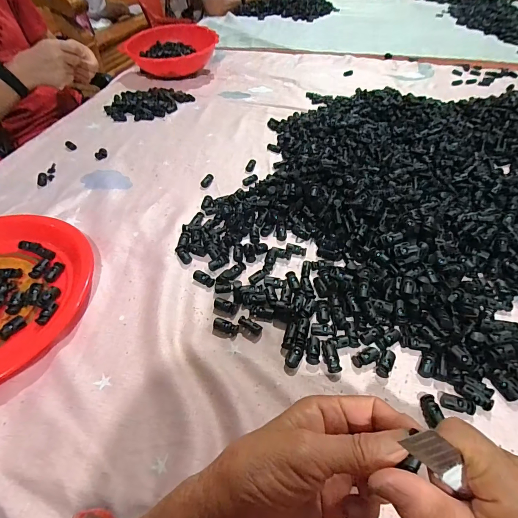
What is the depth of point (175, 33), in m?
0.86
